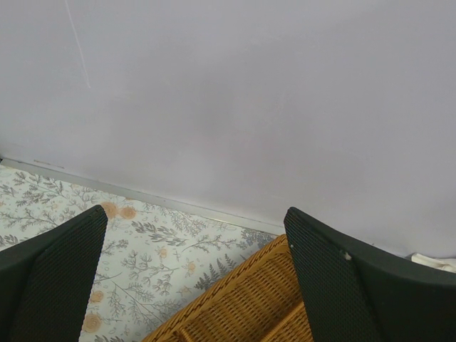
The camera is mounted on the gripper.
Question: Lateral offset, tool tip to the wicker tray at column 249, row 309, in inches?
Answer: Roughly 3.3 in to the right for the wicker tray.

Question: In the approach direction, what's the distance between the fingertips and the wicker tray, in inches?
Answer: Still 3.0 in.

